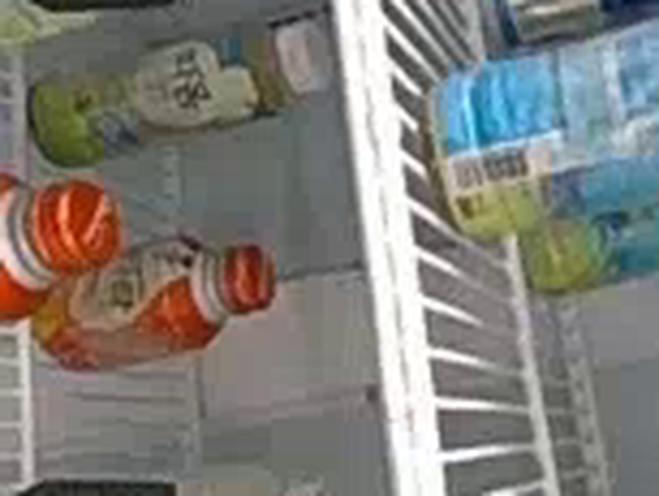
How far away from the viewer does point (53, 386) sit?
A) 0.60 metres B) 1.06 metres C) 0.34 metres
A) 0.60 metres

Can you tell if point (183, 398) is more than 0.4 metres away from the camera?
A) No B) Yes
B) Yes

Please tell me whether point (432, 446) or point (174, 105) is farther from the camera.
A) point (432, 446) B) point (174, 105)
B) point (174, 105)

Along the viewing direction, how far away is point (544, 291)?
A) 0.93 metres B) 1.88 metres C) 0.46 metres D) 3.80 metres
C) 0.46 metres

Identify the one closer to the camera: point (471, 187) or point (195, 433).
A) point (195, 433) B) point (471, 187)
B) point (471, 187)

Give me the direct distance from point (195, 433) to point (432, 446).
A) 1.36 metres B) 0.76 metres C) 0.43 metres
C) 0.43 metres

